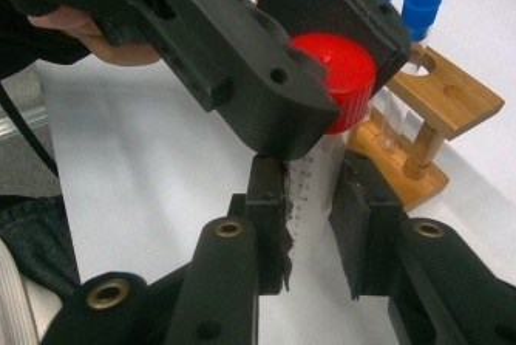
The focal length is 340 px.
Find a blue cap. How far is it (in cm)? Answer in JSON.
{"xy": [422, 0], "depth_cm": 15.3}
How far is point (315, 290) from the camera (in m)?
0.20
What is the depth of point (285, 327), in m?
0.18
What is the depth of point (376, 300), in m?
0.19
